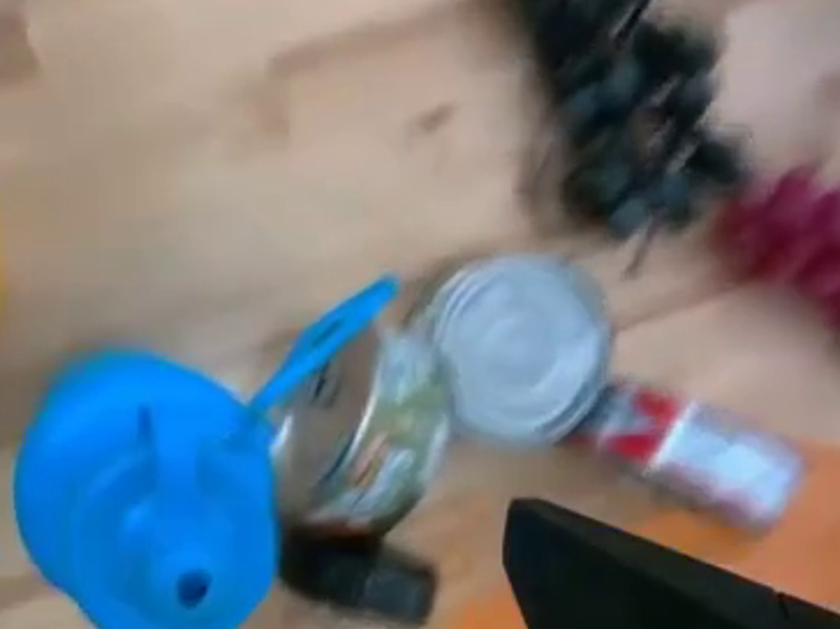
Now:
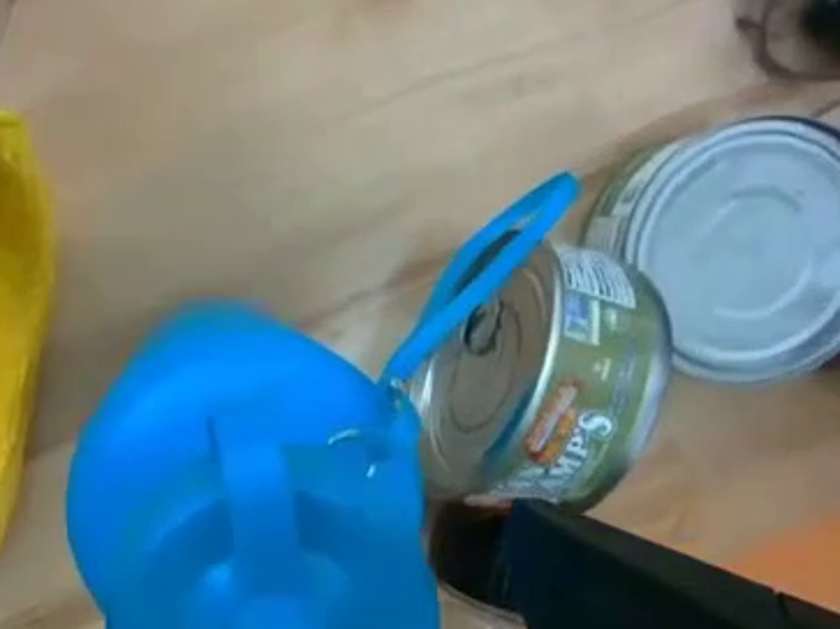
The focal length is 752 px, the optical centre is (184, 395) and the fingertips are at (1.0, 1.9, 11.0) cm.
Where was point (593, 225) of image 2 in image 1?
[413, 319]
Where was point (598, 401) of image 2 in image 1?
[400, 445]
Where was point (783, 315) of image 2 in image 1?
[537, 398]
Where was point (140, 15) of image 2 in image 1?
[85, 114]
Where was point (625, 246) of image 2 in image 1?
[433, 336]
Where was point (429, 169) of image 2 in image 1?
[296, 262]
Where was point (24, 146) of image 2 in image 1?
out of view
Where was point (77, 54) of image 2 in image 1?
[30, 137]
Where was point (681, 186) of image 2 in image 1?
[473, 298]
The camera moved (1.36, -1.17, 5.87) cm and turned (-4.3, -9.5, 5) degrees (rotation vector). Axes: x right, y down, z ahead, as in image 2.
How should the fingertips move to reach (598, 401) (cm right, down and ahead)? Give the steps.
Same point in image 1: (400, 445)
Lens distortion: small
With the camera's turn undone = (400, 445) rotated by (4.3, 9.5, -5) degrees = (544, 364)
Disparity in x = 544 - 598 = -54 px
Pixels from centre = 544 - 184 = 360 px
Depth = (focal length × move right - pixels from centre × move ahead) / disparity = (752 × 1.36 - 360 × 5.87) / (-54) = (1022.72 - 2113.2) / (-54) = -1090.48 / (-54) = 20.2 cm
Right of the camera = (x - centre x) × depth / focal length = (598 - 184) × 20.2 / 752 = 11.1 cm
Down from the camera = (y - centre y) × depth / focal length = (401 - 395) × 20.2 / 752 = 0.2 cm
From the fingertips = (right, down, depth) - fingertips = (11.1, 0.2, 20.2) - (1.0, 1.9, 11.0) = (10.1, -1.7, 9.2) cm
Between the fingers? no
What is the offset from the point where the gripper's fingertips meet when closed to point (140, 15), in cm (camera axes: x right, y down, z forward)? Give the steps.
Same point in image 1: (85, 114)
Lens distortion: small
With the camera's turn undone = (85, 114) rotated by (4.3, 9.5, -5) degrees = (182, 56)
Disparity in x = 182 - 140 = 42 px
Pixels from centre = 182 - 184 = -2 px
Depth = (focal length × move right - pixels from centre × move ahead) / disparity = (752 × 1.36 - (-2) × 5.87) / 42 = (1022.72 - (-11.74)) / 42 = 1034.46 / 42 = 24.6 cm
Right of the camera = (x - centre x) × depth / focal length = (140 - 184) × 24.6 / 752 = -1.4 cm
Down from the camera = (y - centre y) × depth / focal length = (15 - 395) × 24.6 / 752 = -12.4 cm
From the fingertips = (right, down, depth) - fingertips = (-1.4, -12.4, 24.6) - (1.0, 1.9, 11.0) = (-2.4, -14.3, 13.6) cm
Between the fingers? no
